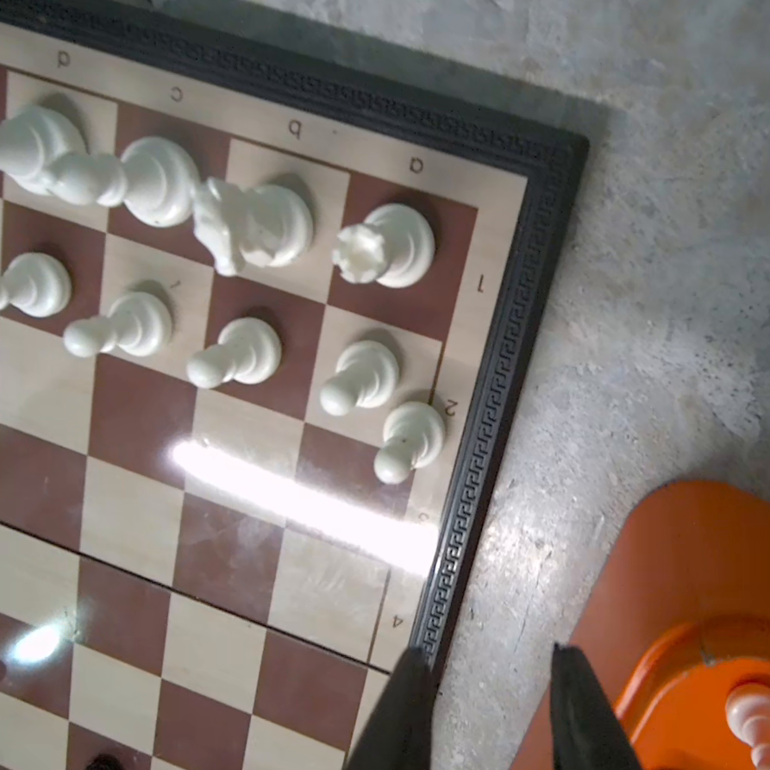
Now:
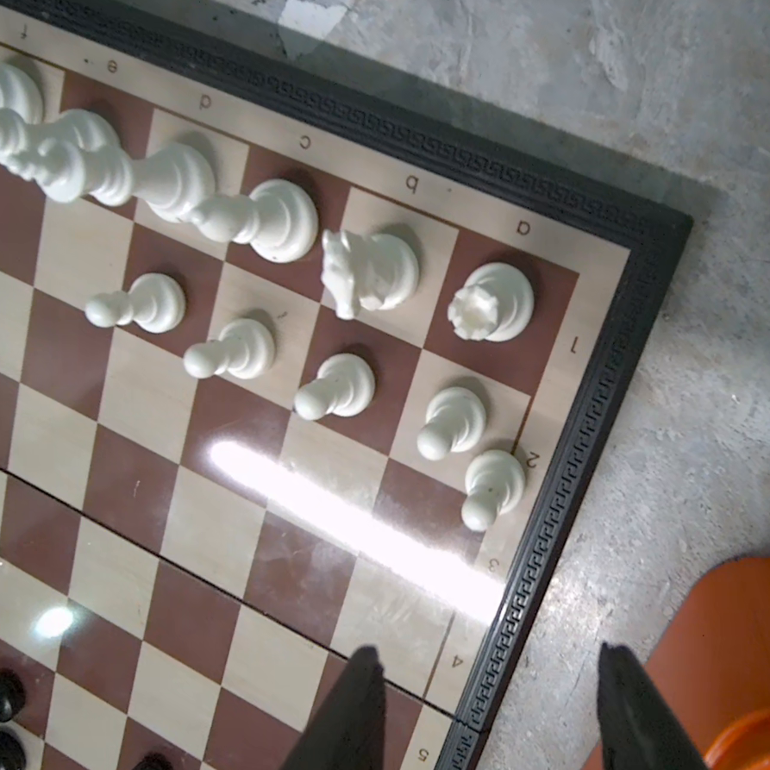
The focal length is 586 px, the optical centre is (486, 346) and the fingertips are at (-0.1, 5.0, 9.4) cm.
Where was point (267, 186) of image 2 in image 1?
[138, 145]
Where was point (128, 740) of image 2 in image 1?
[73, 745]
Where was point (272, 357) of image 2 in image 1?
[170, 330]
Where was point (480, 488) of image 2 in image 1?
[394, 440]
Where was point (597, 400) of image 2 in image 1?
[510, 338]
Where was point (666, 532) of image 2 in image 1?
[596, 467]
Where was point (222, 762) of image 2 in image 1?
[173, 754]
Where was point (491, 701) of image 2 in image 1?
[435, 656]
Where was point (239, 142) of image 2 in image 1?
[106, 101]
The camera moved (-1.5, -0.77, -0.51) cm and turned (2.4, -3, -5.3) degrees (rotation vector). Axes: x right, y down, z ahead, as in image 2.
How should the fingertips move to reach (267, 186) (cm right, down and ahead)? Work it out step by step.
Same point in image 1: (138, 145)
Lens distortion: small
Corrected for the turn = (138, 145) rotated by (-2.4, 3, 5.3) degrees = (201, 149)
Shift in x = 201 − 267 = -66 px
Pixels from centre = 201 − 486 = -285 px
Depth = (focal length × move right − pixels from centre × move ahead) ÷ shift = (586 × (-1.5) − (-285) × (-0.51)) ÷ (-66) = (-879 − 145.35) ÷ (-66) = -1024.35 ÷ (-66) = 15.5 cm
Right of the camera ≈ -5.8 cm
Down from the camera ≈ -4.0 cm
Offset = (right, down, depth) − fingertips = (-5.8, -4.0, 15.5) − (-0.1, 5.0, 9.4) = (-5.7, -9.0, 6.1) cm
Would the fingertips close on that exact spot? no
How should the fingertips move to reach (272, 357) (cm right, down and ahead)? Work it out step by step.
Same point in image 1: (170, 330)
Lens distortion: small
Corrected for the turn = (170, 330) rotated by (-2.4, 3, 5.3) degrees = (210, 328)
Shift in x = 210 − 272 = -62 px
Pixels from centre = 210 − 486 = -276 px
Depth = (focal length × move right − pixels from centre × move ahead) ÷ shift = (586 × (-1.5) − (-276) × (-0.51)) ÷ (-62) = (-879 − 140.76) ÷ (-62) = -1019.76 ÷ (-62) = 16.4 cm
Right of the camera = (x − centre x) × depth ÷ focal length = (272 − 486) × 16.4 ÷ 586 = -6.0 cm
Down from the camera = (y − centre y) × depth ÷ focal length = (357 − 346) × 16.4 ÷ 586 = 0.3 cm
Offset = (right, down, depth) − fingertips = (-6.0, 0.3, 16.4) − (-0.1, 5.0, 9.4) = (-5.9, -4.7, 7.0) cm
Would the fingertips close on that exact spot? no
